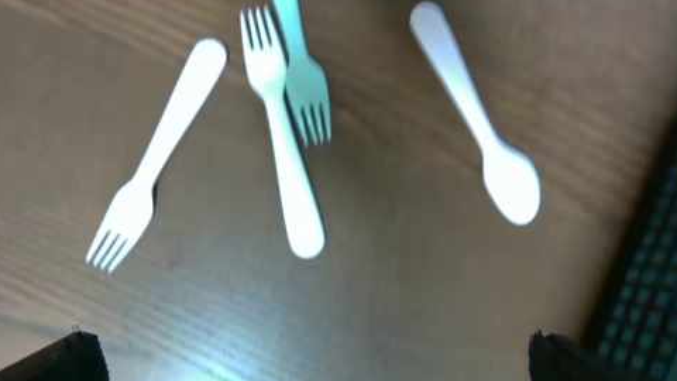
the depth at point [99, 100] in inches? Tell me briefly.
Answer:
That's 11.5 in.
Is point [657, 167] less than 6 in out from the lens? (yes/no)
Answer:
No
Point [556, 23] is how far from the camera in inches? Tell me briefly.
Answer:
It's 12.7 in away.
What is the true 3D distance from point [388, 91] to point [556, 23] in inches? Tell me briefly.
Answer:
Best guess: 5.0 in.
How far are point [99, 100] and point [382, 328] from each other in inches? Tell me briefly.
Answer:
About 9.3 in, straight-line.
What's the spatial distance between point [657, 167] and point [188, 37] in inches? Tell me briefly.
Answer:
Straight line: 12.8 in.
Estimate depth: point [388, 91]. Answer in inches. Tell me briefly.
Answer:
Approximately 12.1 in.
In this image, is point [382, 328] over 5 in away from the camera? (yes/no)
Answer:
Yes
